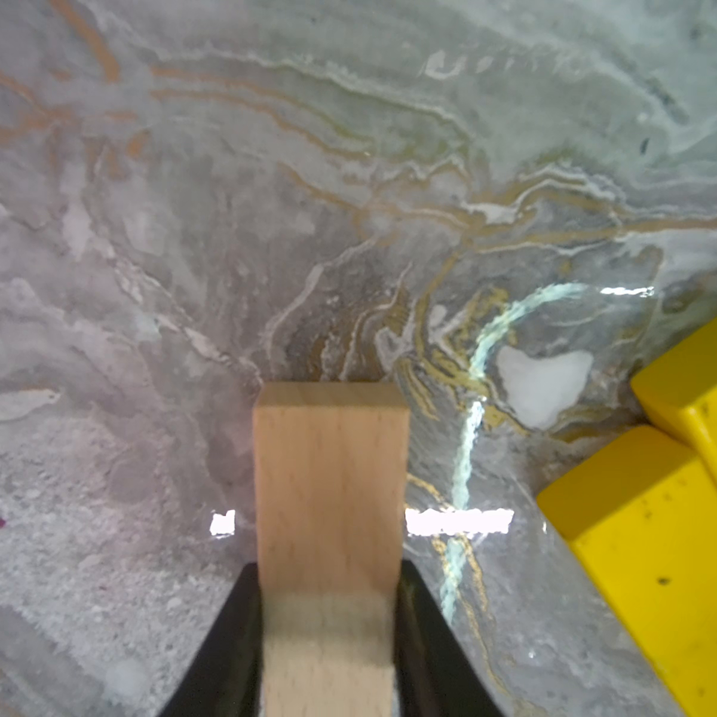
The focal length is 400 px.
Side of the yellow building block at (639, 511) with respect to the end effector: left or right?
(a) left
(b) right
b
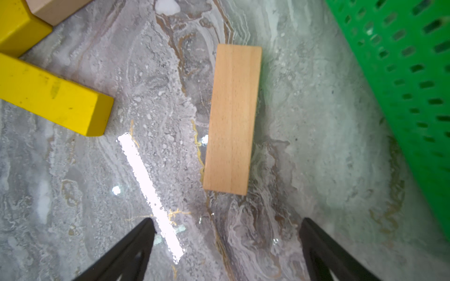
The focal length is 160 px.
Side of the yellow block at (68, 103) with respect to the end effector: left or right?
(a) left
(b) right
a
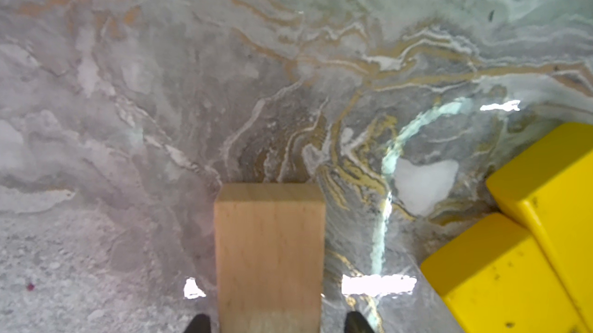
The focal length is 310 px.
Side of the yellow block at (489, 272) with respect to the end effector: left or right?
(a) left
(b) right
b
